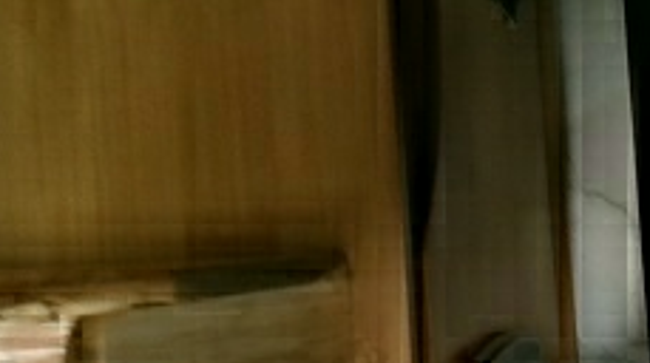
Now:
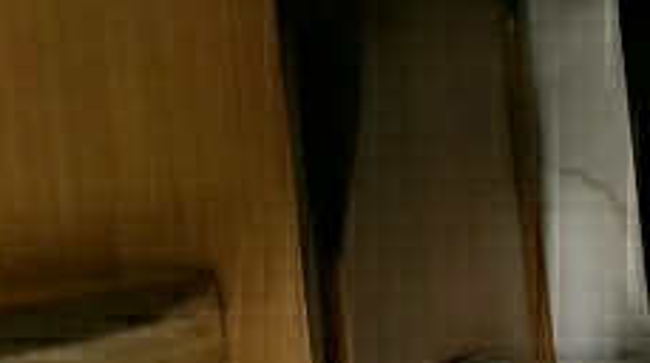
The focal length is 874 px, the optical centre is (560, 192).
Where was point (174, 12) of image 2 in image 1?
[322, 77]
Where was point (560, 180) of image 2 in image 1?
[584, 199]
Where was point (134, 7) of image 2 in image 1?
[295, 72]
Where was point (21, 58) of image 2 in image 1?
[213, 104]
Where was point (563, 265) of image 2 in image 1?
[586, 268]
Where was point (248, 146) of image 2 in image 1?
[369, 168]
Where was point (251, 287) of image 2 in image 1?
[368, 263]
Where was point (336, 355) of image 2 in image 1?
[422, 313]
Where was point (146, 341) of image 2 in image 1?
[307, 293]
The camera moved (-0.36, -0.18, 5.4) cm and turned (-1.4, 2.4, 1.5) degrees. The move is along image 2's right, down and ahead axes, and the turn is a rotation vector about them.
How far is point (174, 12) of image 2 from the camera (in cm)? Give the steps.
In image 1: (322, 77)
Lens distortion: small
Corrected for the turn = (322, 77) rotated by (1.4, -2.4, -1.5) degrees = (278, 60)
Disparity in x = 278 - 174 = 104 px
Pixels from centre = 278 - 560 = -282 px
Depth = (focal length * move right - pixels from centre * move ahead) / disparity = (874 * (-0.36) - (-282) * 5.4) / 104 = (-314.64 - (-1522.8)) / 104 = 1208.16 / 104 = 11.6 cm
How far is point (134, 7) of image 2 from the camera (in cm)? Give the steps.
In image 1: (295, 72)
Lens distortion: small
Corrected for the turn = (295, 72) rotated by (1.4, -2.4, -1.5) degrees = (250, 56)
Disparity in x = 250 - 134 = 116 px
Pixels from centre = 250 - 560 = -310 px
Depth = (focal length * move right - pixels from centre * move ahead) / disparity = (874 * (-0.36) - (-310) * 5.4) / 116 = (-314.64 - (-1674)) / 116 = 1359.36 / 116 = 11.7 cm
